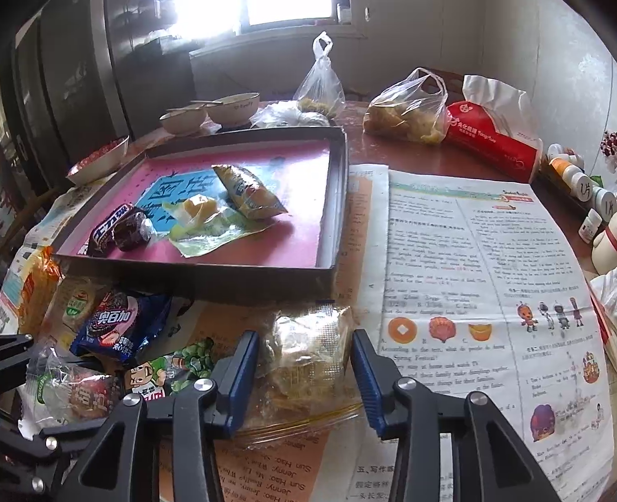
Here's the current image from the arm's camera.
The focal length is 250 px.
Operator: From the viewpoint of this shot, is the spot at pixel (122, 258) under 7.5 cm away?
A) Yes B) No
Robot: B
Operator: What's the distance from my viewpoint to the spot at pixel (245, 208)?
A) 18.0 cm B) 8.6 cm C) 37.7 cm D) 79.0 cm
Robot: A
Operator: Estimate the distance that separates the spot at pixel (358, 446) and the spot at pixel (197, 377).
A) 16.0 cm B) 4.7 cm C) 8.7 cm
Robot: C
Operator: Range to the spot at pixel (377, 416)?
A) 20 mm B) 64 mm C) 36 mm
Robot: B
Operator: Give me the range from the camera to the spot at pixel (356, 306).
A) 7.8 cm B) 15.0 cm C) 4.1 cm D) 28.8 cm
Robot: B
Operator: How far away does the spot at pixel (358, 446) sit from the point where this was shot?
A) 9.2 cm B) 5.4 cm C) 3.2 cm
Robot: A
